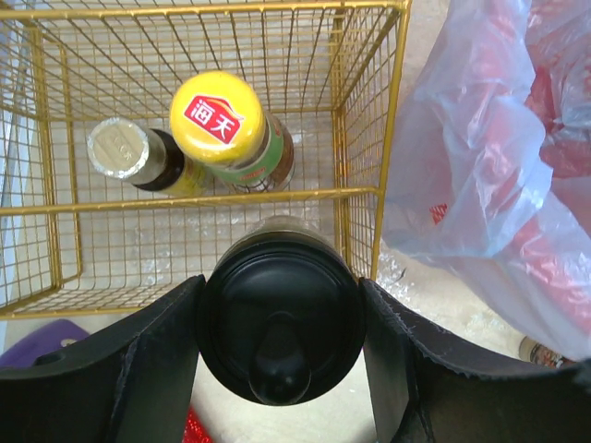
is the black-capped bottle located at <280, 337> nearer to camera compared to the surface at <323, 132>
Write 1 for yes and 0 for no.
1
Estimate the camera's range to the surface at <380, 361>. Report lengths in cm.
The camera is 10.6 cm from the surface at <380, 361>.
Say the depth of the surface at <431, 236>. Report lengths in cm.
Maybe 15.7 cm.
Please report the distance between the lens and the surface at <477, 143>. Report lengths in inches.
The surface at <477, 143> sits about 4.8 in away.
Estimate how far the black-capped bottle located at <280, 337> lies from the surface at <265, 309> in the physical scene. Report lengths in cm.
It comes to 1.9 cm.
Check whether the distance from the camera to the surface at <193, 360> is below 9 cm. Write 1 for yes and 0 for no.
0
